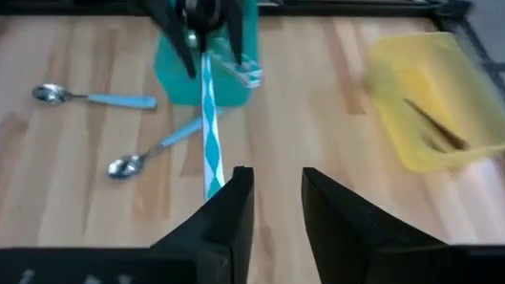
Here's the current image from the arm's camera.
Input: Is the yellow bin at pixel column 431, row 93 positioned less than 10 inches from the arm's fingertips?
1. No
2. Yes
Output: 1
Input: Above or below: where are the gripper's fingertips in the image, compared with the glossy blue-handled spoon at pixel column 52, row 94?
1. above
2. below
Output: 2
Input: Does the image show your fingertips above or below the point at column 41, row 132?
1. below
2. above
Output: 1
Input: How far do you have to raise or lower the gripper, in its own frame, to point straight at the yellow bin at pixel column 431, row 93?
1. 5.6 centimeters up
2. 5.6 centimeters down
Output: 2
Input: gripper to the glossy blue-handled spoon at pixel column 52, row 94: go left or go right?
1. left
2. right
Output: 1
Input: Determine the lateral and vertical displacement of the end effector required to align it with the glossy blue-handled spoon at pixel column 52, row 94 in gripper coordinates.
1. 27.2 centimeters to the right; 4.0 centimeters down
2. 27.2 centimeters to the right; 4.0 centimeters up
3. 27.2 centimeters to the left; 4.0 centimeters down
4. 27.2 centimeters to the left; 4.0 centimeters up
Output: 3
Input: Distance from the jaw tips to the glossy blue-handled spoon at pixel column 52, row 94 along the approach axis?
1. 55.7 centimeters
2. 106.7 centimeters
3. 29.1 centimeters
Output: 3
